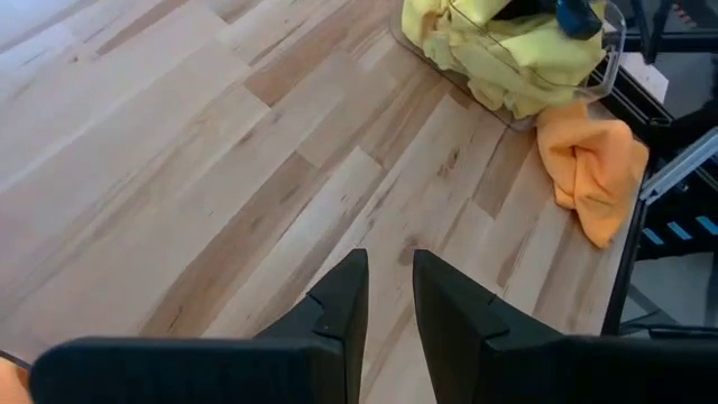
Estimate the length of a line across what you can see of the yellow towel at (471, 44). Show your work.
Real size: about 20.9 cm
Edges: (401, 19), (578, 83)
Size in the image = sqrt((578 - 401)^2 + (83 - 19)^2) = 188 px
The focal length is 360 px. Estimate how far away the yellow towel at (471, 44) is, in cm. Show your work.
Depth = focal length * real size / size in the image = 360 * 20.9 / 188 = 40.0 cm
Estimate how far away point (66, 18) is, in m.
0.315
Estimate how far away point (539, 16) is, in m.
0.399
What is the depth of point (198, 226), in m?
0.306
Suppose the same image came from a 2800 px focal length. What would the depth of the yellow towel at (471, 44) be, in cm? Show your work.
Depth = focal length * real size / size in the image = 2800 * 20.9 / 188 = 311.3 cm
